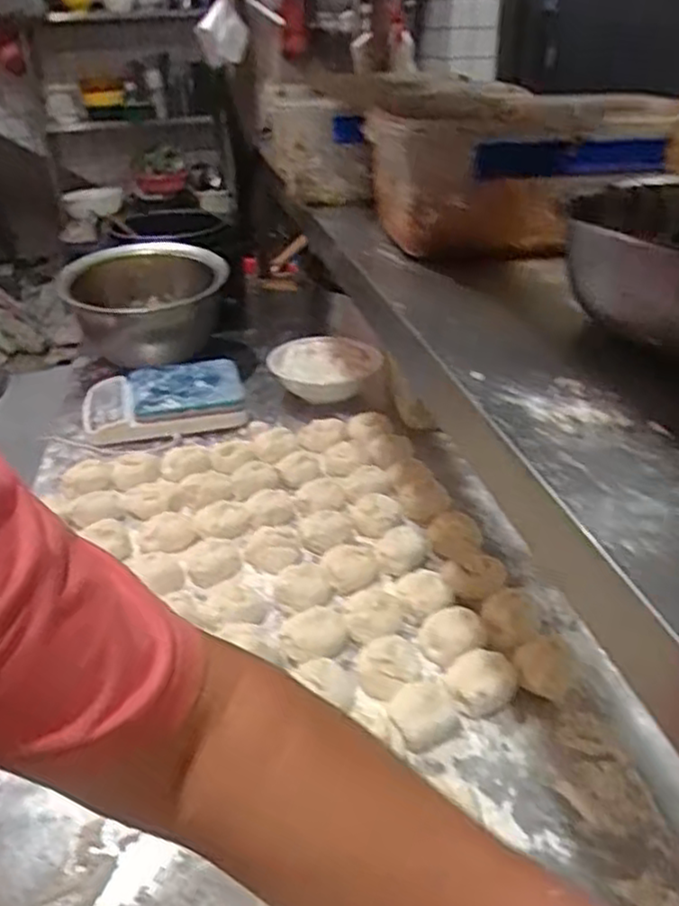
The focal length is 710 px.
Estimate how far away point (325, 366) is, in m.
1.032
